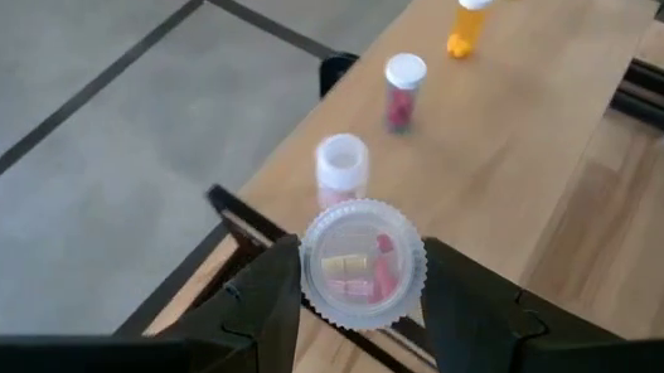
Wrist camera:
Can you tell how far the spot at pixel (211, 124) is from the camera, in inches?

Somewhere near 61.7 inches.

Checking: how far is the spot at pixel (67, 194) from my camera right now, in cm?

Around 144.8 centimetres.

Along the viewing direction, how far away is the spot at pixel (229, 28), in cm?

Maybe 180.5 centimetres.

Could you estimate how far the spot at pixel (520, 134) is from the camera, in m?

Looks like 0.318 metres.

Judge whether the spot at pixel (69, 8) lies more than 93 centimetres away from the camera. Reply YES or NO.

YES

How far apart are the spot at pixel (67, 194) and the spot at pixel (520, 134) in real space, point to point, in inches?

They're about 62.1 inches apart.

